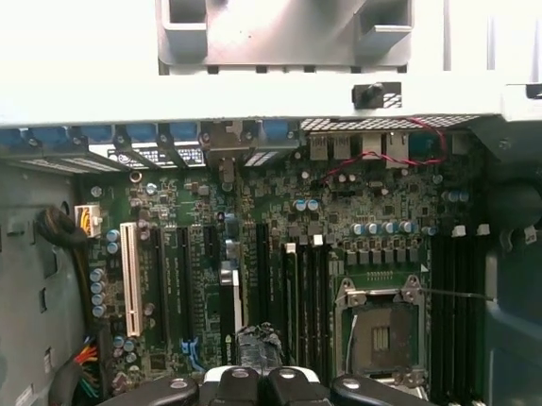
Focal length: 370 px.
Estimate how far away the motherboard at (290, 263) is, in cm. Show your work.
True size ≈ 27.4 cm
Edges: (91, 270), (433, 259)
Size in pixels = √((433 - 91)² + (270 - 259)²) = 342 px
Depth = focal length · true size / size in pixels = 370 · 27.4 / 342 = 29.6 cm
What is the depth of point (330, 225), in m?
0.296
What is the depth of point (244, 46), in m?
0.298
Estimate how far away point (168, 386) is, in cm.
10.0
